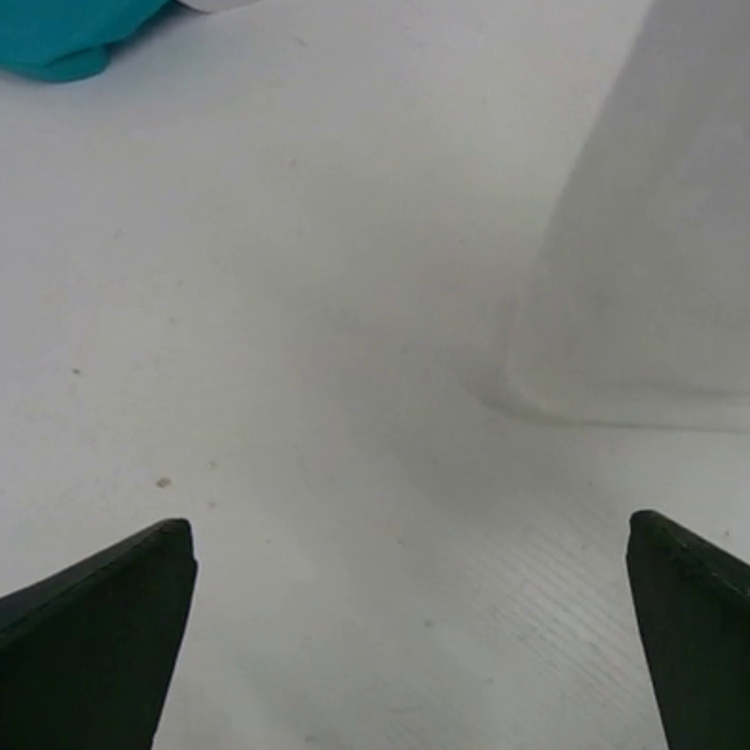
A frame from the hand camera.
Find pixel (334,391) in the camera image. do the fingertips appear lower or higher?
Lower.

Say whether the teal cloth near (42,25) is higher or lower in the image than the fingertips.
Higher.

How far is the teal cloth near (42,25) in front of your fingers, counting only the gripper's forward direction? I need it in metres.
0.323 m.

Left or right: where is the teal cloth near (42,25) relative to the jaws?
Left.

